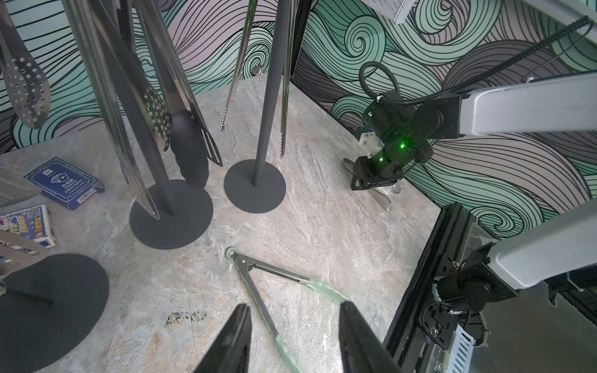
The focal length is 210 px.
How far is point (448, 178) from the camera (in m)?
0.64
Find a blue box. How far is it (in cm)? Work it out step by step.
Location: (64, 180)
Edge pixels: (55, 201), (73, 166)
Size in pixels = √((73 − 55)² + (201 − 166)²) = 39 px
True size ≈ 6.6 cm
Depth = focal length × true size ÷ size in pixels = 210 × 6.6 ÷ 39 = 35.5 cm
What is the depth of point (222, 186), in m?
0.47
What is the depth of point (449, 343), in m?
0.41
